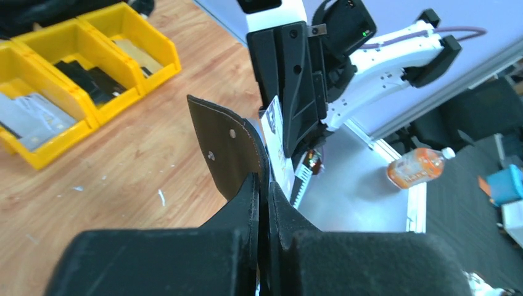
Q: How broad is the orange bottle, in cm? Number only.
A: 11
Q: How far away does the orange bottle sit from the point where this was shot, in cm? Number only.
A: 84
